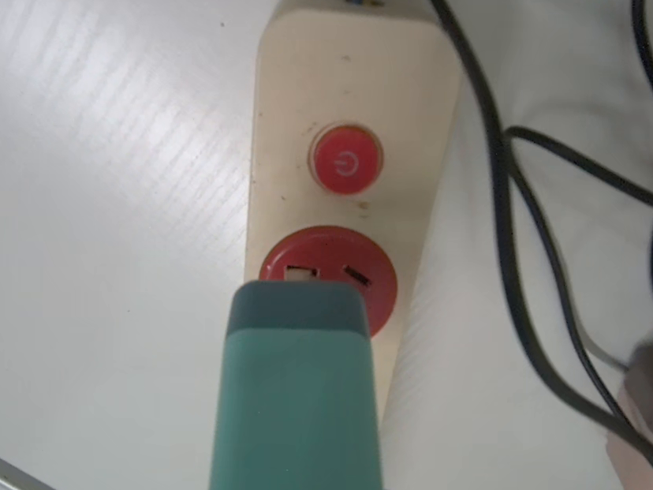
**Straight-line distance, the red button at (348, 159) to the teal plug at (292, 417)?**
~2.4 inches.

**What's the grasp width for the red button at (348, 159)?**
~0.7 inches.

**The teal plug at (292, 417) and the red button at (348, 159): which of them is farther from the lens?**
The red button.

